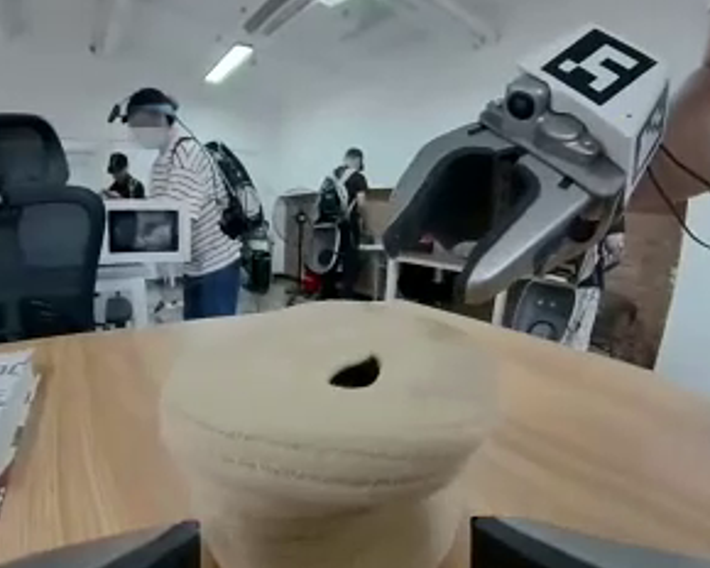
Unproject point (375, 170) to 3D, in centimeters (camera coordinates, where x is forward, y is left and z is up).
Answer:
(423.0, -24.0, 130.1)

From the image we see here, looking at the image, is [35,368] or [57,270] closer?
[35,368]

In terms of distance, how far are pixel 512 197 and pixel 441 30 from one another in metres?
3.495

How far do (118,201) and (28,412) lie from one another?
1.220 meters

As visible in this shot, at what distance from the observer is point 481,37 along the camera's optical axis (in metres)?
2.980

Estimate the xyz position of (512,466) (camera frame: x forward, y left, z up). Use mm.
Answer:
(246, -121, -133)

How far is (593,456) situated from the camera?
0.852 feet

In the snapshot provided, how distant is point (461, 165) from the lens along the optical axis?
0.233 m

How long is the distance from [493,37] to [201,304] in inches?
127.30

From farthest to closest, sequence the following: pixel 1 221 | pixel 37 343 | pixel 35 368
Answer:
pixel 1 221, pixel 37 343, pixel 35 368

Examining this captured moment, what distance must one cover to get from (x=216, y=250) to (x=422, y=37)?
3.316 m

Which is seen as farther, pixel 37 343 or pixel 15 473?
pixel 37 343

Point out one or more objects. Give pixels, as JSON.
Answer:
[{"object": "round woven rope box", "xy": [334, 463]}]

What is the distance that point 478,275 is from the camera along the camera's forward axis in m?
0.188

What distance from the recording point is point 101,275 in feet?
3.876

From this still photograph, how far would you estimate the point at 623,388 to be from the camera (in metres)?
0.406

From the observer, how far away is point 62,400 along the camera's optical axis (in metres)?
0.283

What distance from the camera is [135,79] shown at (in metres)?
4.450
